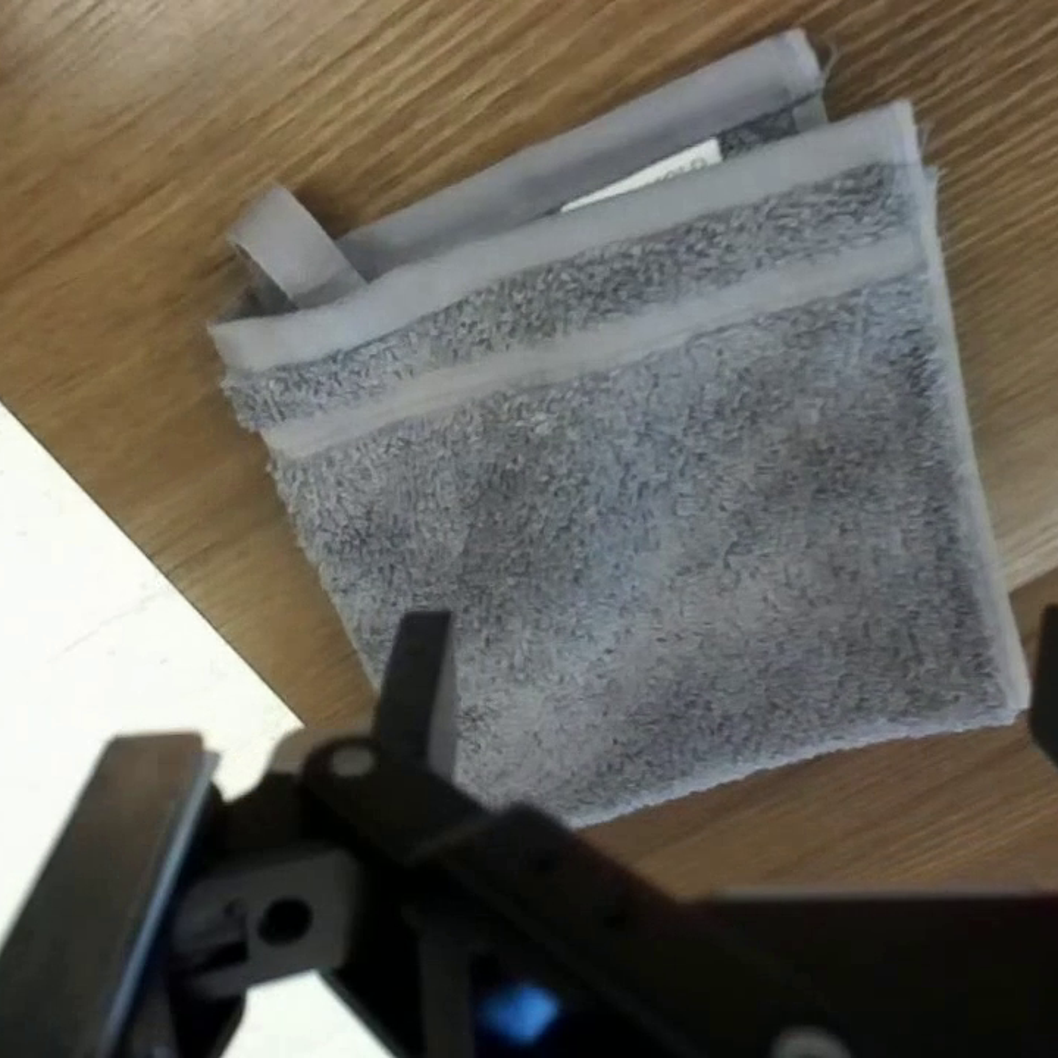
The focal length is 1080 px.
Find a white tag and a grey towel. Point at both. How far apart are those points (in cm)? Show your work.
White tag: pixel (642, 177), depth ≈ 25.6 cm
Grey towel: pixel (628, 500), depth ≈ 26.6 cm
Offset across the image ≈ 7.6 cm
Depth offset = 26.6 - 25.6 = 1.0 cm
Distance = √(offset across the image² + depth offset²) = √(7.6² + 1.0²) = 7.7 cm
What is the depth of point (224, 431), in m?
0.29
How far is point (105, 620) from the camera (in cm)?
117.3
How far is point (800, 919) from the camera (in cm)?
9.3
